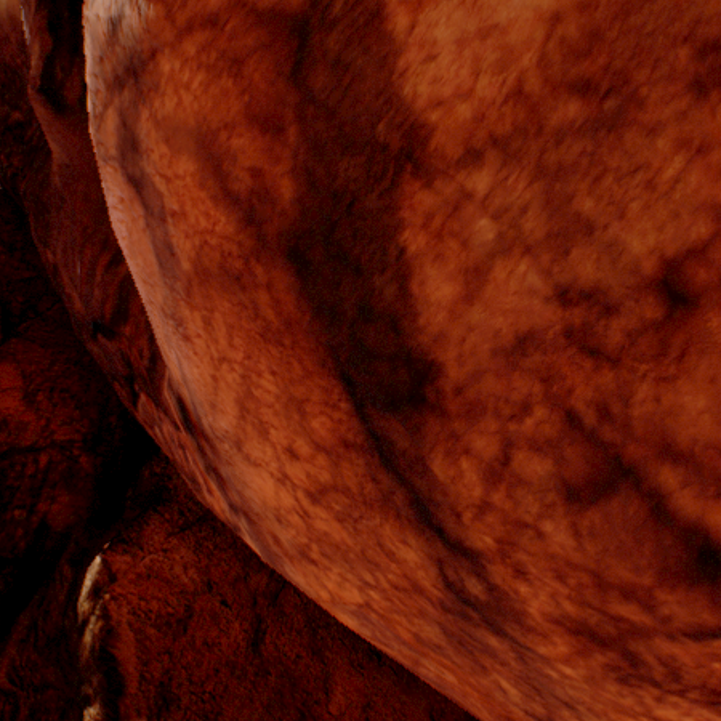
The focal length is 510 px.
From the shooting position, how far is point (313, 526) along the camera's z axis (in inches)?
146

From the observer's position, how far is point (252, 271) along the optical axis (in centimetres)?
265

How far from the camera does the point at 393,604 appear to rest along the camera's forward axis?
3.72 m

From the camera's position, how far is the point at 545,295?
219 cm

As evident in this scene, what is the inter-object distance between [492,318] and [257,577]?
8811 mm

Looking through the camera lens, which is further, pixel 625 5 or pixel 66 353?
pixel 66 353

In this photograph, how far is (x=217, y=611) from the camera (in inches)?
365

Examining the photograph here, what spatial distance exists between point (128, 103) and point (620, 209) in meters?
2.96

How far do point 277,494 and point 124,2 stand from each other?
3.38 meters

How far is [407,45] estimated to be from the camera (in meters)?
2.26

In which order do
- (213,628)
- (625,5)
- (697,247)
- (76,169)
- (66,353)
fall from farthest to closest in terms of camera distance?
(66,353) → (213,628) → (76,169) → (625,5) → (697,247)

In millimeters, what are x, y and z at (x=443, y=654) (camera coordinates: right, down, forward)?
(590, 2052, 3783)

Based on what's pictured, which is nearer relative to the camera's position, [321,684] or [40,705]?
[321,684]

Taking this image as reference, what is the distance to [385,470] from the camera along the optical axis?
8.90ft

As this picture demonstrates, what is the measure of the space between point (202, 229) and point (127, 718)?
854 centimetres

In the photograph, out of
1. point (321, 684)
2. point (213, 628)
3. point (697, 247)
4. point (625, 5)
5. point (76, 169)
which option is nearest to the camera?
point (697, 247)

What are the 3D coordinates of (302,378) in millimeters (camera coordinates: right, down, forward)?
(-311, 89, 2795)

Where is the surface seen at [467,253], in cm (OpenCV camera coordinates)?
(49, -49, 229)

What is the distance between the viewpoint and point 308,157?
2362 mm

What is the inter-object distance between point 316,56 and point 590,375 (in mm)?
1901

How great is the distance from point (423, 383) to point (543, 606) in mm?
1186

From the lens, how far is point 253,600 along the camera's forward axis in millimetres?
9475

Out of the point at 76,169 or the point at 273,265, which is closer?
the point at 273,265
